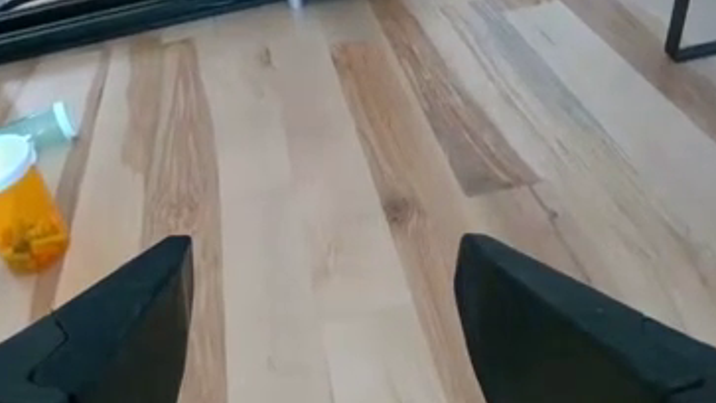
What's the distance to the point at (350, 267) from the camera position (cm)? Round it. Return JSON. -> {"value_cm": 32}
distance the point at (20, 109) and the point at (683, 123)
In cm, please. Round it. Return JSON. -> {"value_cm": 45}
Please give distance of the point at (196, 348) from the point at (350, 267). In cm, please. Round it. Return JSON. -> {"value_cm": 8}
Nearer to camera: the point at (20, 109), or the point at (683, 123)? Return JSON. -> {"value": "point at (683, 123)"}
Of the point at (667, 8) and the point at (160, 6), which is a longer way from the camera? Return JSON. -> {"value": "point at (160, 6)"}
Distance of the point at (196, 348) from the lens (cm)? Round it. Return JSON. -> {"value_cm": 29}
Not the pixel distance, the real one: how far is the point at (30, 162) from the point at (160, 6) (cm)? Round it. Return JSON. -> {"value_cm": 27}
